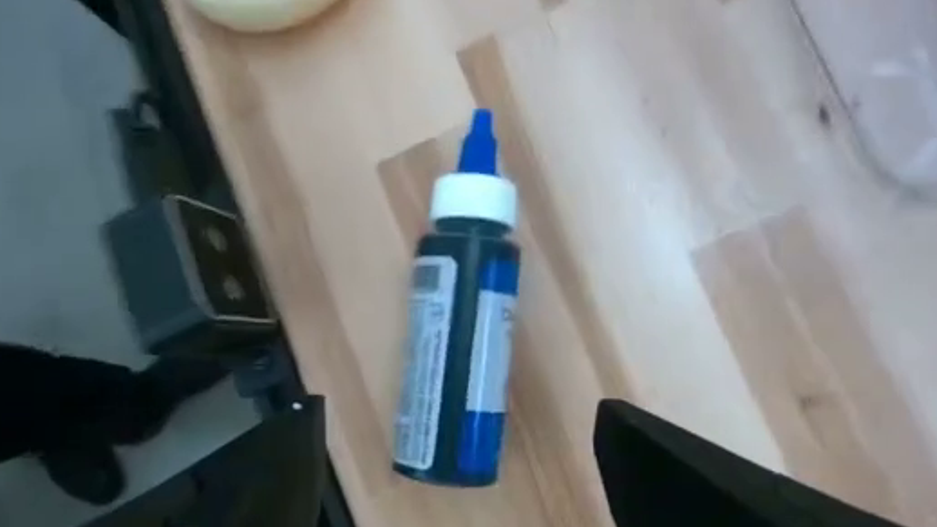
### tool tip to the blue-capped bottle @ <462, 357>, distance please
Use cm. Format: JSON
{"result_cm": 7.1}

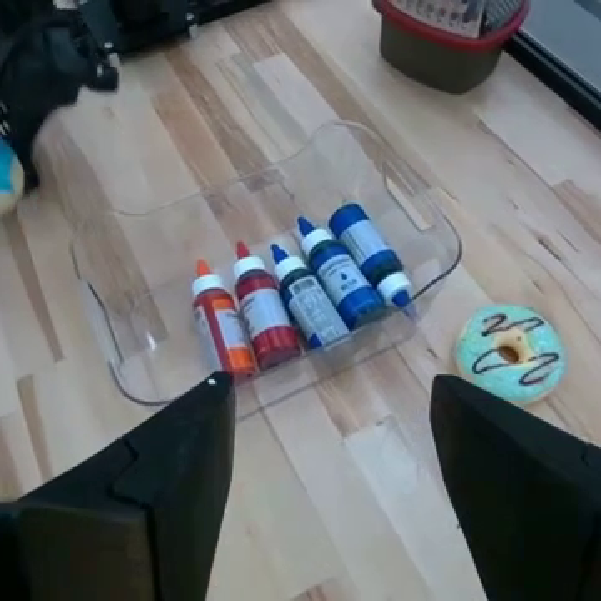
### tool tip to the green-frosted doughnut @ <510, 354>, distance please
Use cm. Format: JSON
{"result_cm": 36.1}

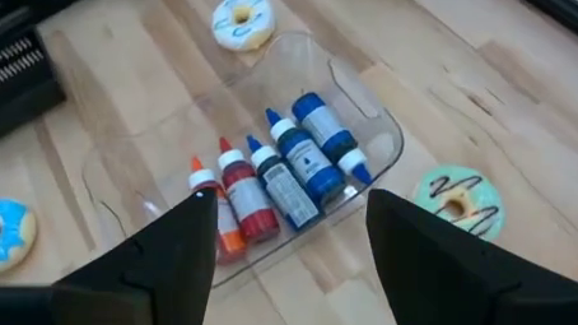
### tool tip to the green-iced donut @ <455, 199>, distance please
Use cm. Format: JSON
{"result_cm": 33.1}

